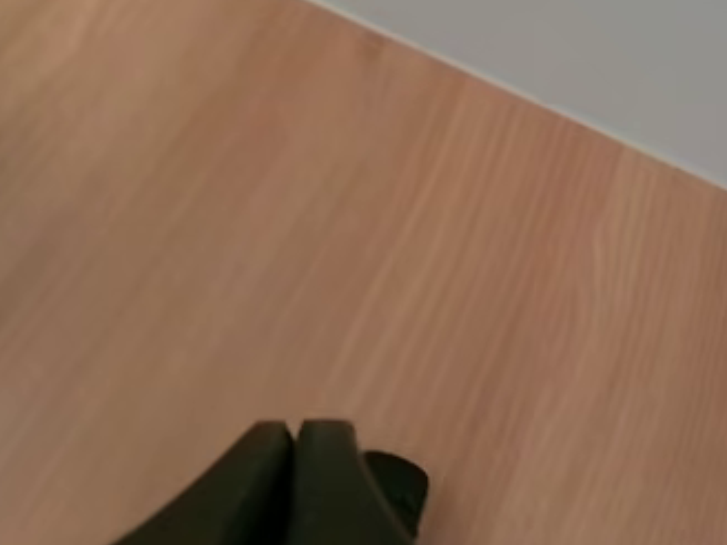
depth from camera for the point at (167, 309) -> 33.2 centimeters
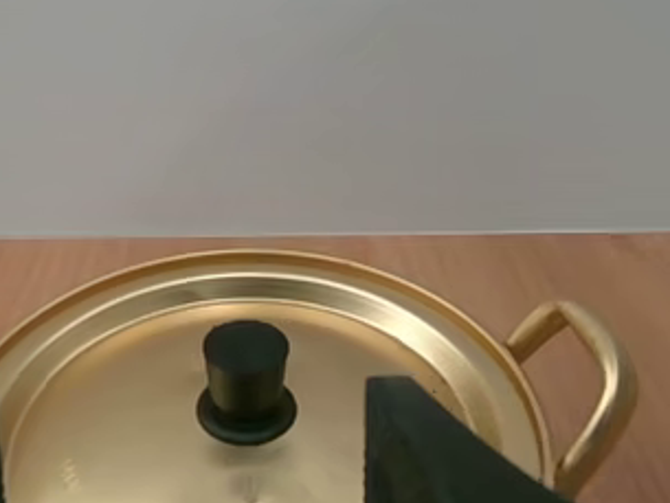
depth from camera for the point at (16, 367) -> 25.7 centimeters
